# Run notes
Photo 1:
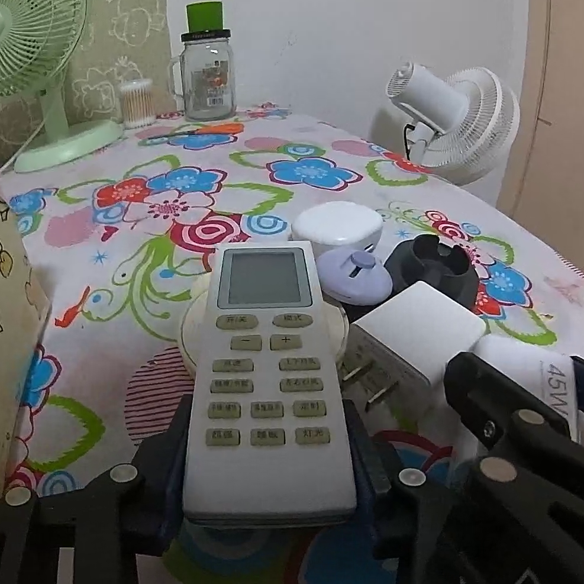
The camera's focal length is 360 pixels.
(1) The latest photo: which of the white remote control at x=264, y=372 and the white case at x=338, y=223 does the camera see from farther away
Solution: The white case.
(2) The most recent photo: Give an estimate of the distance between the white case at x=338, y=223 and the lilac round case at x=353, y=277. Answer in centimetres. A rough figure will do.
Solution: About 5 centimetres.
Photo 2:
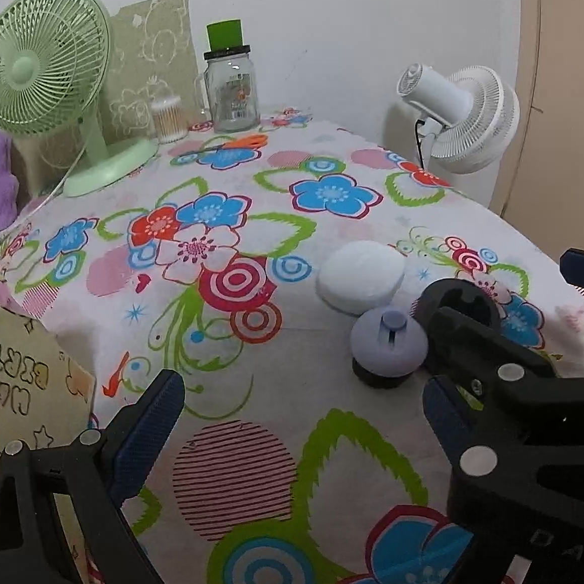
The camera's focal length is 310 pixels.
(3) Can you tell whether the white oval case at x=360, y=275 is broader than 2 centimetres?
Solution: Yes.
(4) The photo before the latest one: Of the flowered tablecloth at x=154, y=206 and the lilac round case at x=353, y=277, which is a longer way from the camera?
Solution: The flowered tablecloth.
